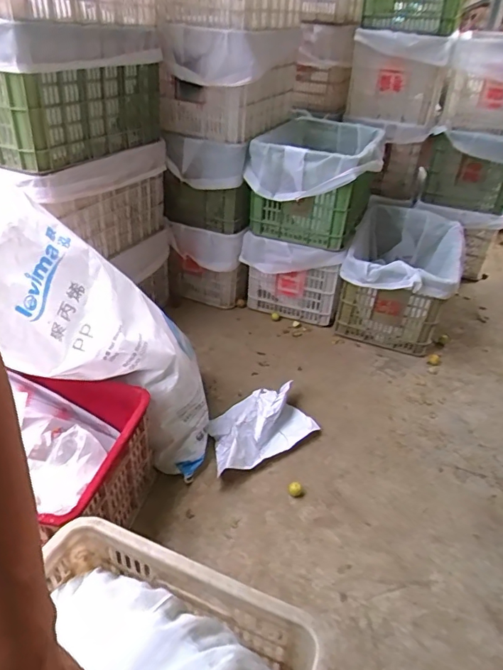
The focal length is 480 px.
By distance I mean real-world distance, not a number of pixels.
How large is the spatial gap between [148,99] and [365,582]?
1449 mm

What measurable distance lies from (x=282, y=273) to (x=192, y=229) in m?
0.380

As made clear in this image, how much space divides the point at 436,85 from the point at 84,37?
4.569ft

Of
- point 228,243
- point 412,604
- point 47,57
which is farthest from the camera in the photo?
point 228,243

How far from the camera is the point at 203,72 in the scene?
57.70 inches

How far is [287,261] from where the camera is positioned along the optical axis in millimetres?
1727

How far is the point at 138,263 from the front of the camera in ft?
5.930

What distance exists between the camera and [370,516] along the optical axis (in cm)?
116.3

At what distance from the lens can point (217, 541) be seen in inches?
43.52

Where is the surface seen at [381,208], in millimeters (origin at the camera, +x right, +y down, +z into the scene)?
(554, -541, 2037)

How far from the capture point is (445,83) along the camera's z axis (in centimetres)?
189.6

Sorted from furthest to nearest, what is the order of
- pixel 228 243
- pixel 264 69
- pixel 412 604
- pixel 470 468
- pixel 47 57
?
pixel 228 243, pixel 264 69, pixel 470 468, pixel 47 57, pixel 412 604

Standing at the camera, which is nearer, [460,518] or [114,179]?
[460,518]

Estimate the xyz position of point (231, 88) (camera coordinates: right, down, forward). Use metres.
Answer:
(-0.061, -0.772, 1.492)

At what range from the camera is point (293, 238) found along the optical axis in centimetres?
173.2

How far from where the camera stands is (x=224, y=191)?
65.42 inches

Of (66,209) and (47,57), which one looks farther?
(66,209)

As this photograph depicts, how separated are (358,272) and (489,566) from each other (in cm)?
92.2

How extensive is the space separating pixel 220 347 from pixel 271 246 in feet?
1.371

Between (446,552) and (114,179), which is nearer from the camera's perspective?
(446,552)

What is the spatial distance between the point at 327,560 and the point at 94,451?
567mm

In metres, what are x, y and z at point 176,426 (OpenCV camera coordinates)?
(-0.195, 0.239, 1.239)

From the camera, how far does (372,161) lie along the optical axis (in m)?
1.650
